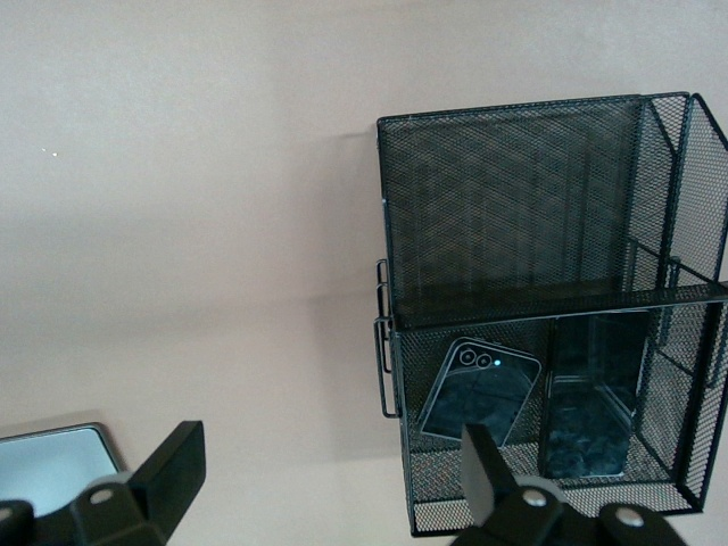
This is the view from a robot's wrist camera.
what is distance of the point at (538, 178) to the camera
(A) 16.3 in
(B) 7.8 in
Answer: (A)
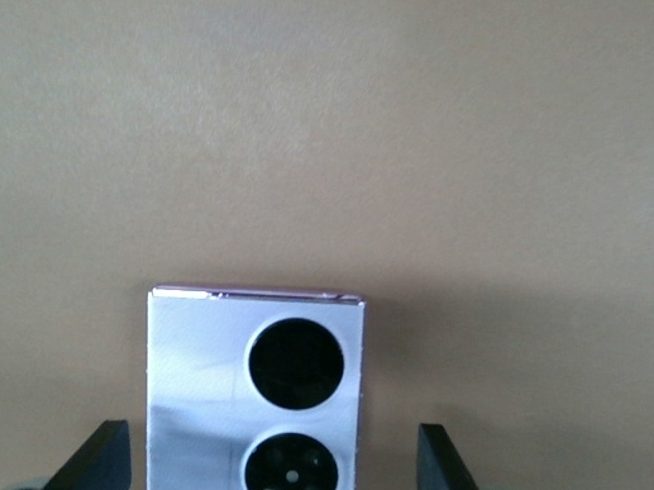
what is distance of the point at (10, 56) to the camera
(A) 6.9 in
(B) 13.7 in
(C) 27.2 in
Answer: (A)
